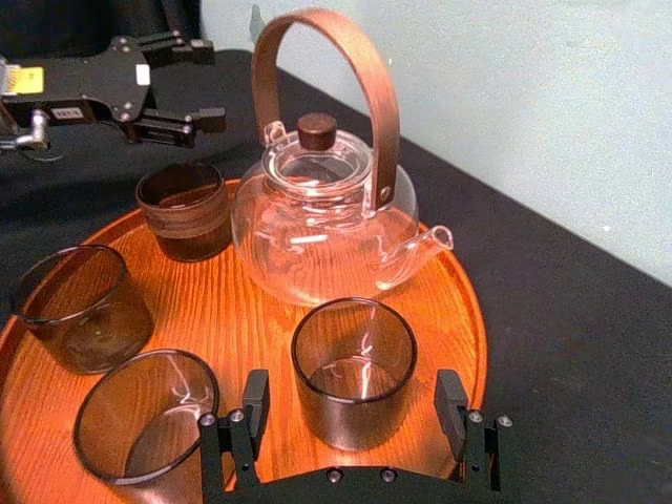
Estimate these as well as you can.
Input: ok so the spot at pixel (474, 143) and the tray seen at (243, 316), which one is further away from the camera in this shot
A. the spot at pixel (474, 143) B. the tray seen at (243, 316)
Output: A.
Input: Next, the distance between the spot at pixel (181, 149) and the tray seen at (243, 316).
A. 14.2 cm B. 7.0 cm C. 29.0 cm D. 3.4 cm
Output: C.
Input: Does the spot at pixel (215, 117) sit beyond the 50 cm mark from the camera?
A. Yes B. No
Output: B.
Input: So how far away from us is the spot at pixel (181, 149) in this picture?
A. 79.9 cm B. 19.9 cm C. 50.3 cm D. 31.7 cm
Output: C.
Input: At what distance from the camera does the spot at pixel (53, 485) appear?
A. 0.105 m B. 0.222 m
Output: B.
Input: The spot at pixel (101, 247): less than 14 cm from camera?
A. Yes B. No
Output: B.
